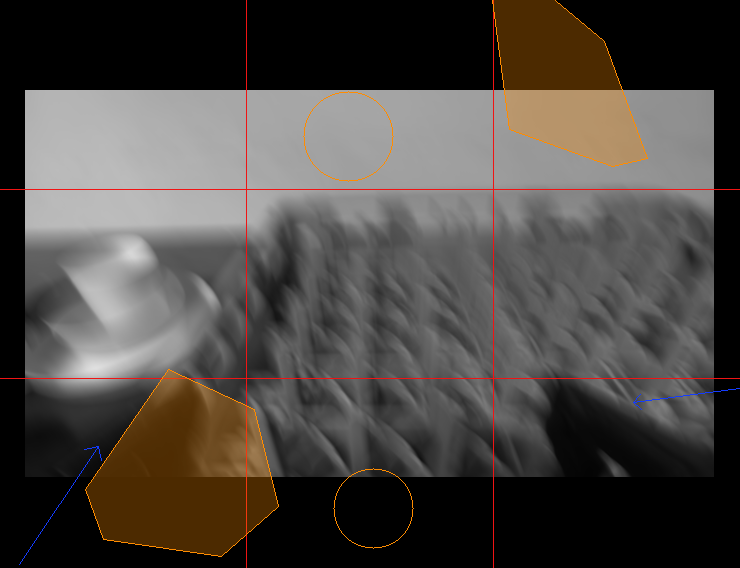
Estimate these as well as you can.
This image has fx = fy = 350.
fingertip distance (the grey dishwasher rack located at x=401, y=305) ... 12 in.
